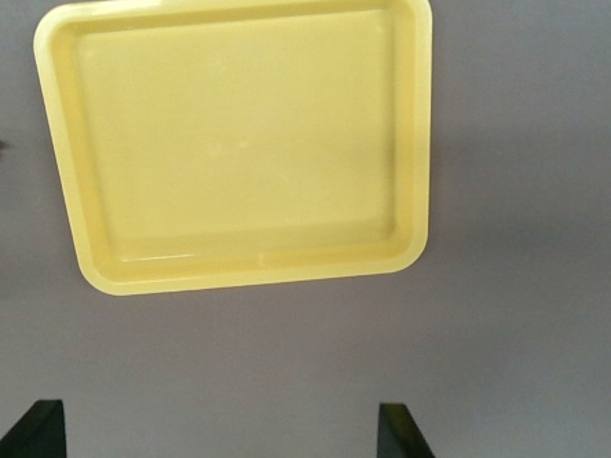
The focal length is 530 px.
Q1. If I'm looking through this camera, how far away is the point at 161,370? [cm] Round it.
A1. 57

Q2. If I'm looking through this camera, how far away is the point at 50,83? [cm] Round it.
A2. 43

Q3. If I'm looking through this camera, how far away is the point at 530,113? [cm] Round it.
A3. 51

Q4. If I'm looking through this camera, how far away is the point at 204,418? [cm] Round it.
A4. 60

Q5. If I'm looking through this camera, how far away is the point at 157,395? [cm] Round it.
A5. 58

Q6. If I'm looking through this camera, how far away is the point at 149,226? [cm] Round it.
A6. 51

